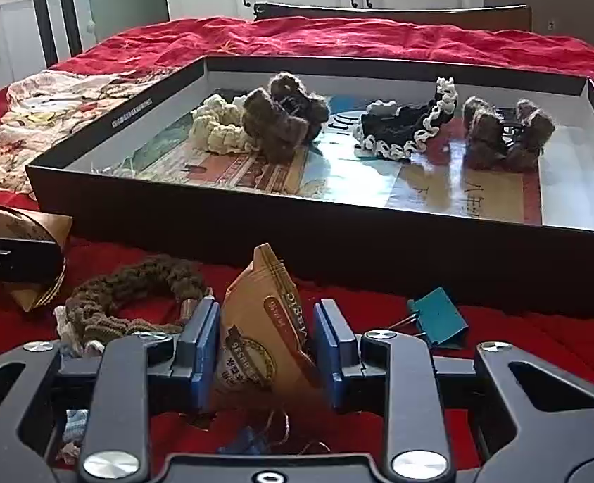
> What's the distance between the surface at column 554, row 341 and the surface at column 364, row 137? Report lengths in centimetres.
about 18.5 cm
> I want to know how far the surface at column 167, row 174 is from the camera. Report lengths in centimetres.
about 31.9 cm
> What's the z-distance of the surface at column 295, row 169 from the camera? Report lengths in centimetres.
about 31.2 cm
> is the surface at column 593, row 27 closer than 200 cm to the camera
True or false?
true
> Is the surface at column 131, row 168 nearer the camera than the surface at column 554, row 341, or is it the reverse?
the surface at column 554, row 341
> I need to know which is nearer the camera, the surface at column 229, row 196 or the surface at column 364, row 137.
the surface at column 229, row 196
